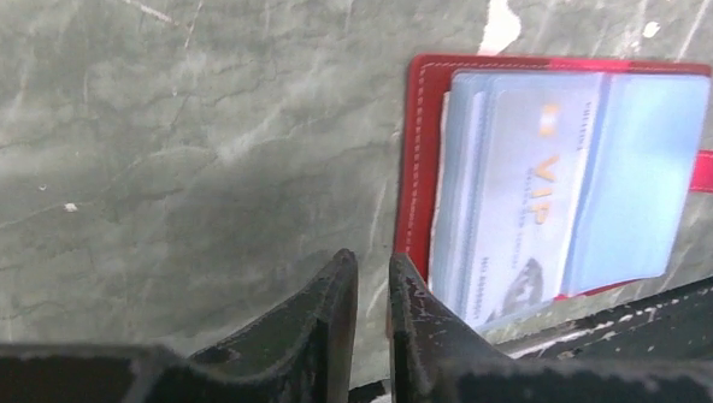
Question: Depth-wise, which is further back, the spot at pixel (282, 225) or the spot at pixel (526, 225)?
A. the spot at pixel (282, 225) B. the spot at pixel (526, 225)
Answer: B

Question: how far away is the spot at pixel (7, 142) from the camera in this shot
A. 5.8cm B. 12.2cm
Answer: B

Question: At what distance from the camera does the spot at pixel (636, 217) appear?
A. 39.0cm B. 7.2cm C. 12.7cm D. 22.2cm
Answer: D

Question: the depth at the spot at pixel (540, 221)?
A. 18.8cm B. 29.3cm C. 45.6cm
Answer: A

Question: In this photo, does the spot at pixel (684, 318) lie less than 10cm from the point the shot was taken from?
A. No B. Yes
Answer: A

Question: what is distance of the spot at pixel (314, 220) to the camera
A. 16.3cm B. 28.7cm
Answer: A

